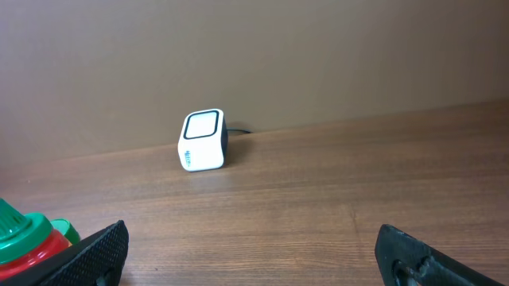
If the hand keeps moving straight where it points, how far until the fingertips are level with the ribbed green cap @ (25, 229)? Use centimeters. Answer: About 12.1 cm
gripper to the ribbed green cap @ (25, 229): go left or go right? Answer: Left
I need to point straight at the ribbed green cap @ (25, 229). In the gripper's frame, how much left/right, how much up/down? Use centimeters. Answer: 22.6 cm to the left; 11.4 cm down
